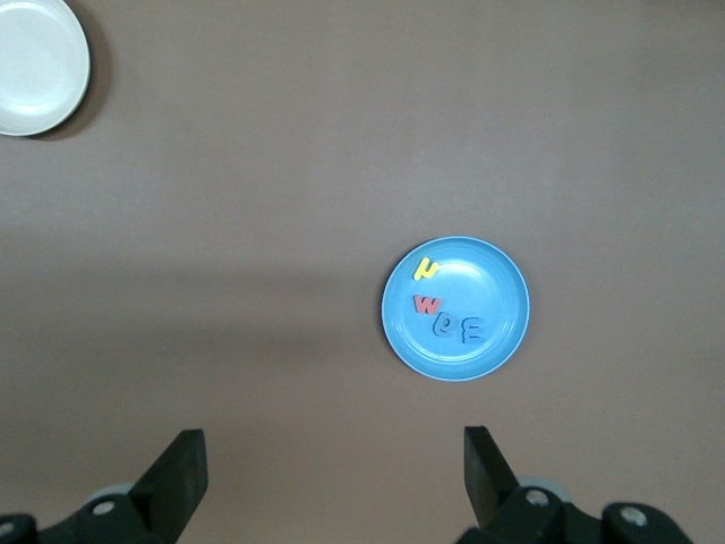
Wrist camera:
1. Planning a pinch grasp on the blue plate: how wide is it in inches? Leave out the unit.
8
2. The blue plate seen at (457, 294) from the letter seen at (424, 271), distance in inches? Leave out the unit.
2
